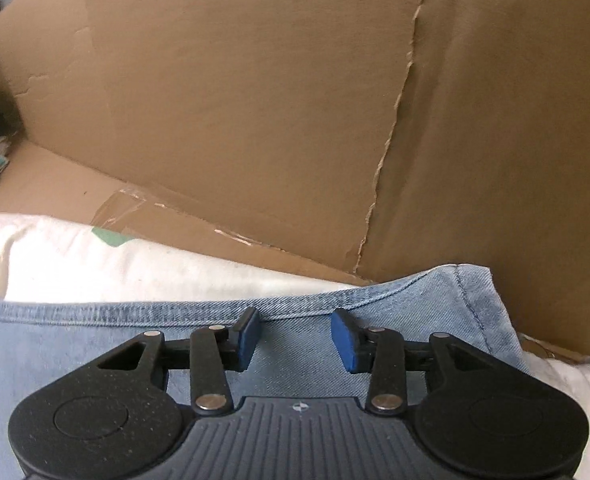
### How far away does point (x=401, y=301) sit from the point where this was shot (m)? Answer in a sentence.
That's 0.117 meters.

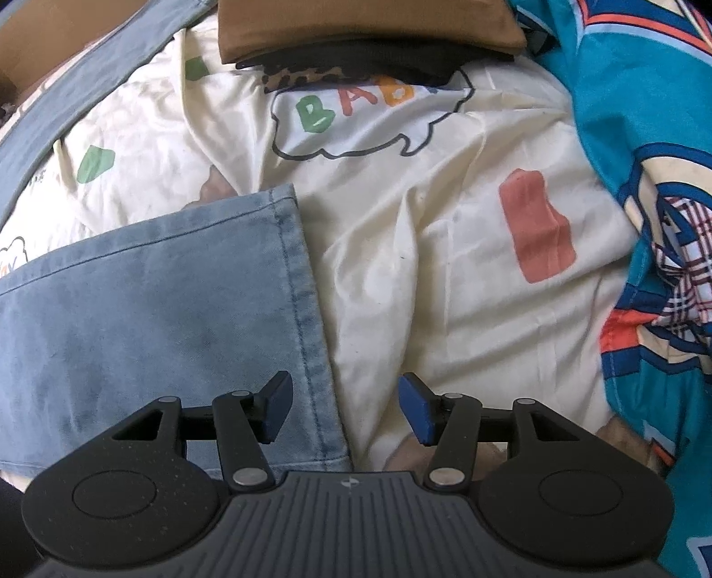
### How far away does point (x=301, y=32) sit from the point where this was shot (m)? Answer in a sentence.
That's 0.189 meters.

